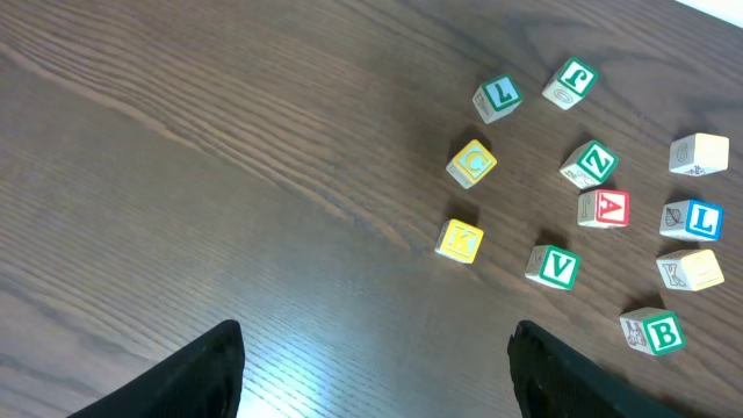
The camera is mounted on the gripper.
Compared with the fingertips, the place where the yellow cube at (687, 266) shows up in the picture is higher.
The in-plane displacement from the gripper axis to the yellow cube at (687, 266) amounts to 271 mm to the right and 114 mm down.
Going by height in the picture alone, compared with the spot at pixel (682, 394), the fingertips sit higher.
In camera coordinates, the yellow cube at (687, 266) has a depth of 322 mm.
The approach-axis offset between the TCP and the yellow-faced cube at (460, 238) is 208 mm.
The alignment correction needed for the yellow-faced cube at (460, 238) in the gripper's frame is 73 mm to the right and 92 mm down.
